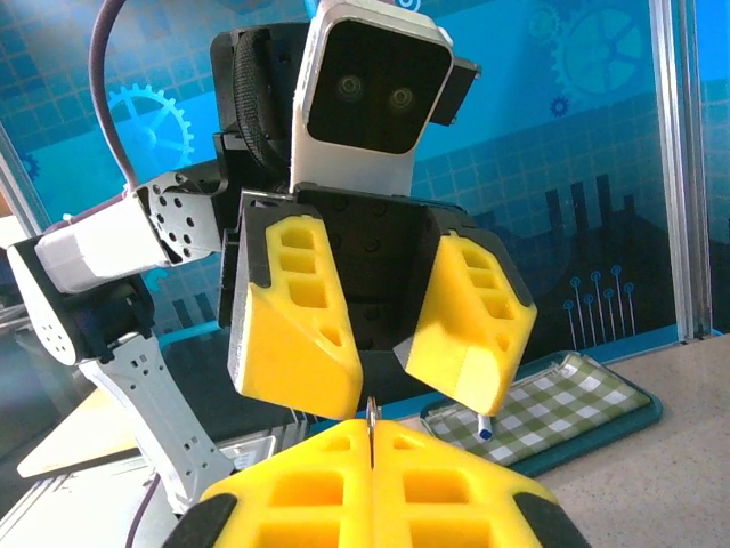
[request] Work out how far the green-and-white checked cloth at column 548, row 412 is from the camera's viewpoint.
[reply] 670 mm
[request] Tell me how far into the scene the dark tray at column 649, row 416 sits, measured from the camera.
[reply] 604 mm
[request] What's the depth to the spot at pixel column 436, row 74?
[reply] 149 mm
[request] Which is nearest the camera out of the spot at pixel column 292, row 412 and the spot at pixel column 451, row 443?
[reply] The spot at pixel column 451, row 443
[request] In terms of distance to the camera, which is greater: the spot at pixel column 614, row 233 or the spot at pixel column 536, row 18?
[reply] The spot at pixel column 614, row 233
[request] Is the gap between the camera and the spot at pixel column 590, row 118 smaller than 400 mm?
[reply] No
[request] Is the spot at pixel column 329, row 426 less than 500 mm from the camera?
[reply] No
